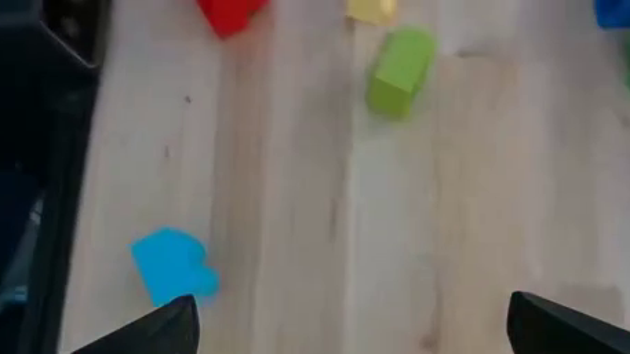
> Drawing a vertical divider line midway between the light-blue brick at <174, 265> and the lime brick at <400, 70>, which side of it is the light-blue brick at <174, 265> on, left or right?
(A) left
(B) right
A
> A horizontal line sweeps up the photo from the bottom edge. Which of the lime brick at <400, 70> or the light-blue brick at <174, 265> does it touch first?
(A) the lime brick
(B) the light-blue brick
B
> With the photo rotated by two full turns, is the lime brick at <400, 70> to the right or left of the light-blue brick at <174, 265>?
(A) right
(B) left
A
